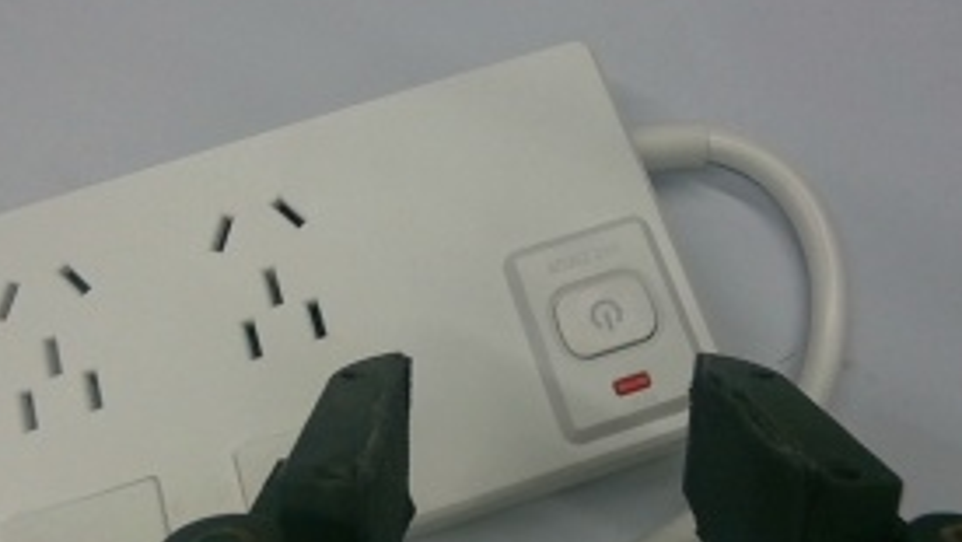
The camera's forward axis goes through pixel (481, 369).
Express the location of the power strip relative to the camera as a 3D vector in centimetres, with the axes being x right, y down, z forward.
(-8.4, 0.3, 14.2)
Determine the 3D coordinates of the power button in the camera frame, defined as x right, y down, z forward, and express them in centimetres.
(2.2, -1.2, 13.9)
